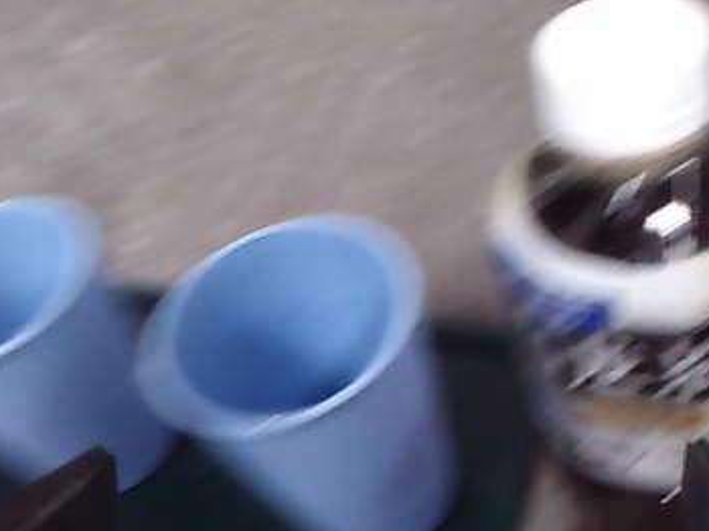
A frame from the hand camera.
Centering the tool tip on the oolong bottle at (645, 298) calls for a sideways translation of 47 mm right.
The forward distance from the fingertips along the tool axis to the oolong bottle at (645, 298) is 59 mm.
